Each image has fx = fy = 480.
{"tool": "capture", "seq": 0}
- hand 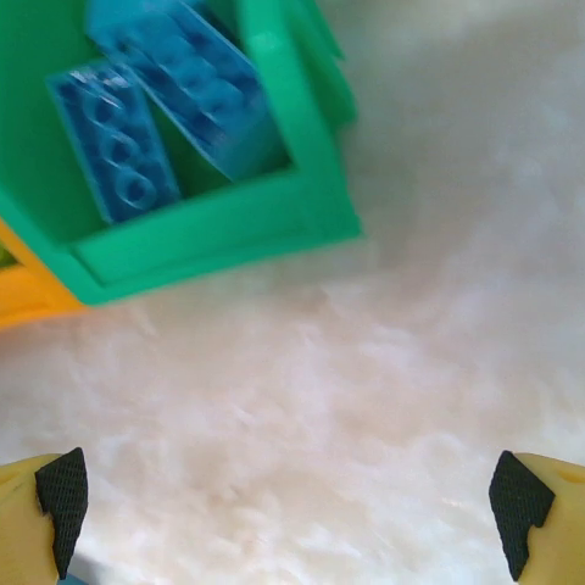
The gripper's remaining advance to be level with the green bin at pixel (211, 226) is 85 mm.
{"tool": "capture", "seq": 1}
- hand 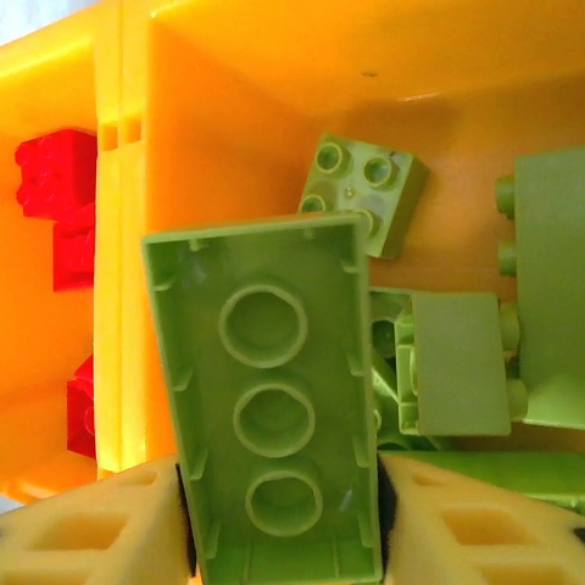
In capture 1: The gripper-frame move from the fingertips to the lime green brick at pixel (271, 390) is 3 mm left, 23 mm up and 2 mm back.
